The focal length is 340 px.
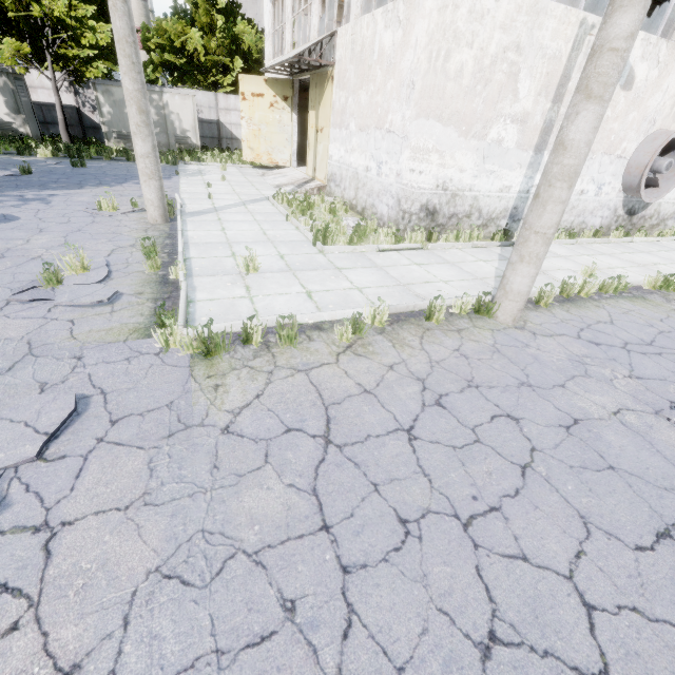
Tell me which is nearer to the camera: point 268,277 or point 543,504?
point 543,504

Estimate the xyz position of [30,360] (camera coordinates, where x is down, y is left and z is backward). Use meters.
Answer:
(0.26, 3.50, -3.84)

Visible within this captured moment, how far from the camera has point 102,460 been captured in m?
2.86

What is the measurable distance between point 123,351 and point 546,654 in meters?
4.73

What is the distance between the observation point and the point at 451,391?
407 centimetres

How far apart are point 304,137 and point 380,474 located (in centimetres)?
2573

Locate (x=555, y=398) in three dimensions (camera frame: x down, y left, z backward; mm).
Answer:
(746, -2680, -4152)

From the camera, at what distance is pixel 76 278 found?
221 inches

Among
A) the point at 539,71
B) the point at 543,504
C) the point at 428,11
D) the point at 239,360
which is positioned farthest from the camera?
the point at 539,71

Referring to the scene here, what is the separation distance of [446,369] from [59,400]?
4283 millimetres

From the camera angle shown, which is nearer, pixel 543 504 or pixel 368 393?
pixel 543 504

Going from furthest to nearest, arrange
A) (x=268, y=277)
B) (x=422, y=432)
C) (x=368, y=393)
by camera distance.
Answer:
(x=268, y=277)
(x=368, y=393)
(x=422, y=432)

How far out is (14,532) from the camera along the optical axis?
2.33 m

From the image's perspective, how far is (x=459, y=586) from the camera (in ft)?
7.56

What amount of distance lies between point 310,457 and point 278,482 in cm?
37

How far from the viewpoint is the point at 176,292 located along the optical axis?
18.3 feet

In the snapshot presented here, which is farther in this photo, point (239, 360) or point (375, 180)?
point (375, 180)

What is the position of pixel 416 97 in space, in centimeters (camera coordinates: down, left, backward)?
(-588, -192, -827)

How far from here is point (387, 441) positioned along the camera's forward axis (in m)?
3.32

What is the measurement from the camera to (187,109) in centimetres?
2120

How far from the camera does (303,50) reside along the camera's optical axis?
1152cm

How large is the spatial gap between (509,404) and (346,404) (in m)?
1.95

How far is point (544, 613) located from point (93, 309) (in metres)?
6.00
